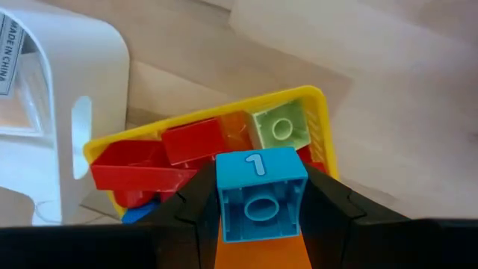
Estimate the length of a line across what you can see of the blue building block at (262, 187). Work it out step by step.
True span ≈ 3.4 cm
Edge pixels: (259, 150), (268, 238)
Apparent span = √((268 − 259)² + (238 − 150)²) = 88 px
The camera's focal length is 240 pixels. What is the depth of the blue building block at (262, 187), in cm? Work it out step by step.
Distance from the camera = focal length × true span ÷ apparent span = 240 × 3.4 ÷ 88 = 9.3 cm
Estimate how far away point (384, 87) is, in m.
0.170
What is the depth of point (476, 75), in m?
0.158
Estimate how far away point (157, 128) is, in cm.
14.3
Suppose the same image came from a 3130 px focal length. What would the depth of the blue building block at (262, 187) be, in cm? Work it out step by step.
Distance from the camera = focal length × true span ÷ apparent span = 3130 × 3.4 ÷ 88 = 120.9 cm
